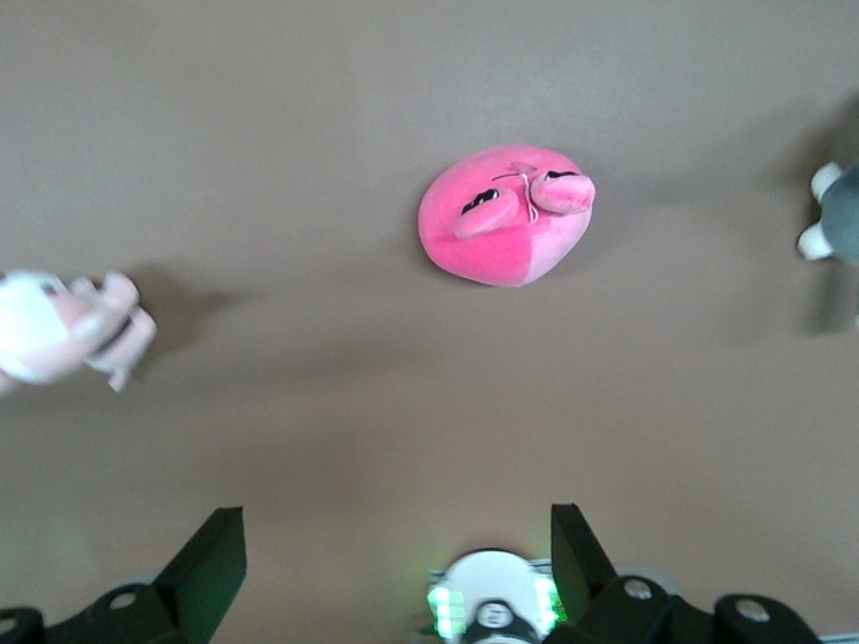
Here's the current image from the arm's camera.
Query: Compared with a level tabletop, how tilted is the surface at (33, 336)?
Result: 36°
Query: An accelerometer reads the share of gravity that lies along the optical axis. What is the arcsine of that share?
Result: 73°
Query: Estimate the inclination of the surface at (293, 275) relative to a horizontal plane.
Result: 0°
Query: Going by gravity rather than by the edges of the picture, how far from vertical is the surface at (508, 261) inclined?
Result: 52°
